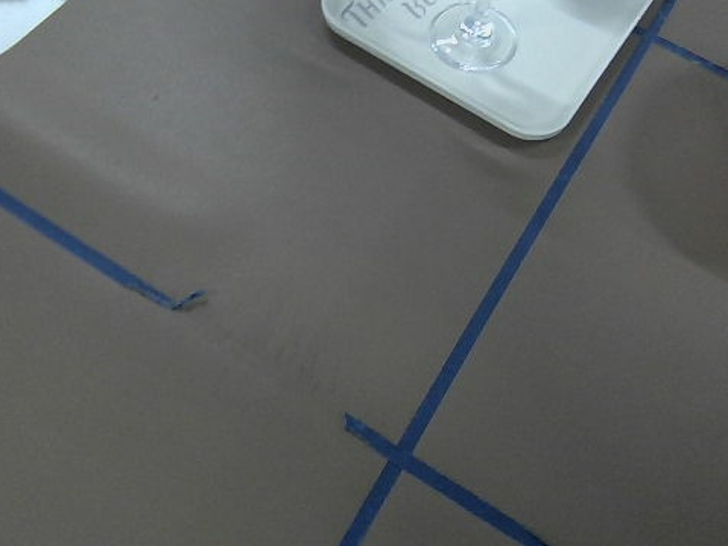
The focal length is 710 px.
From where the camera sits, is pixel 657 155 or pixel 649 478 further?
pixel 657 155

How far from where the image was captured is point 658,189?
0.507 meters

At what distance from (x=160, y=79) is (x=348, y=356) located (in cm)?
25.7

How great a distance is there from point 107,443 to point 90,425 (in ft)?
0.051

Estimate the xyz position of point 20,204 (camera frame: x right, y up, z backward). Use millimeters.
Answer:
(-229, 46, -483)

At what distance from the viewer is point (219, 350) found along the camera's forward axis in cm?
44.6

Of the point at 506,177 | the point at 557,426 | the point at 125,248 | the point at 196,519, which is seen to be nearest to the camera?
the point at 196,519

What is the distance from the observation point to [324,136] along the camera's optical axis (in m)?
0.516

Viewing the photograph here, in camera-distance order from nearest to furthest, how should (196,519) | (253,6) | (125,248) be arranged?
(196,519) < (125,248) < (253,6)

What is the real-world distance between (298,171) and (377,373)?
6.19 inches

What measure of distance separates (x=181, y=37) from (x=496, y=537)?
0.423 metres

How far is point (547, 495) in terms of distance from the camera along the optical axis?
415 mm

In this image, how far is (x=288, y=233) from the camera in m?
0.482

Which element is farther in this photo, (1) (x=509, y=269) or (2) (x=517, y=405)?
(1) (x=509, y=269)

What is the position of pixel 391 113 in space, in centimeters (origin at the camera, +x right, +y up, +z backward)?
(2.1, 12.0, -52.7)

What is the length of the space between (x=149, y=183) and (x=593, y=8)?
0.387m

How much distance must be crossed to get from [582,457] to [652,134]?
0.841ft

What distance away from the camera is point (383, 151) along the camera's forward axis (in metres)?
0.513

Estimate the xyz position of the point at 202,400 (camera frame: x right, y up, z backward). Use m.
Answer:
(-0.096, -0.076, -0.432)

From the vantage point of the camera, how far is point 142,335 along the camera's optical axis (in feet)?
1.470

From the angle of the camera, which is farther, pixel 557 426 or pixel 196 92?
pixel 196 92

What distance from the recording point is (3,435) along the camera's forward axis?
1.379ft

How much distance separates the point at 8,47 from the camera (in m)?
0.537
